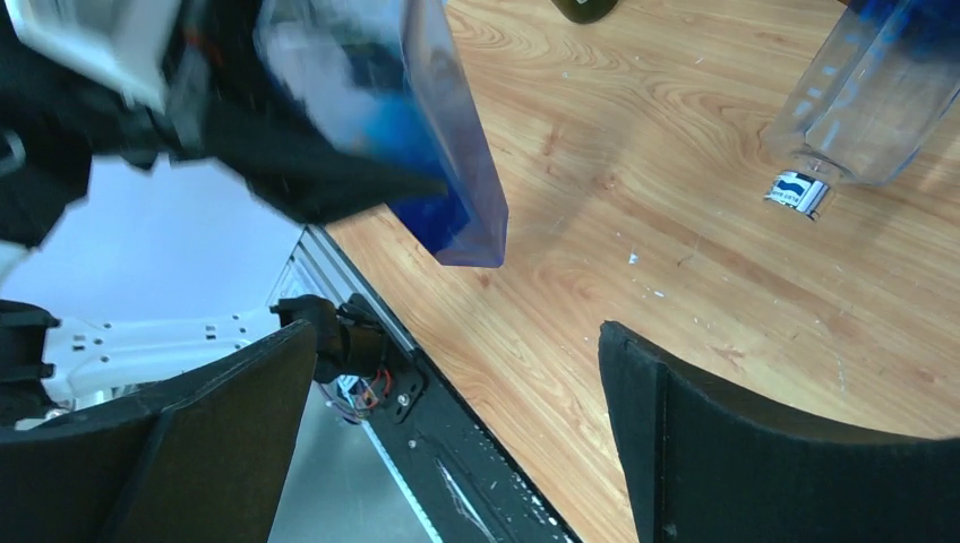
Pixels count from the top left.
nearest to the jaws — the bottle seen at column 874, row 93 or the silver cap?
The silver cap
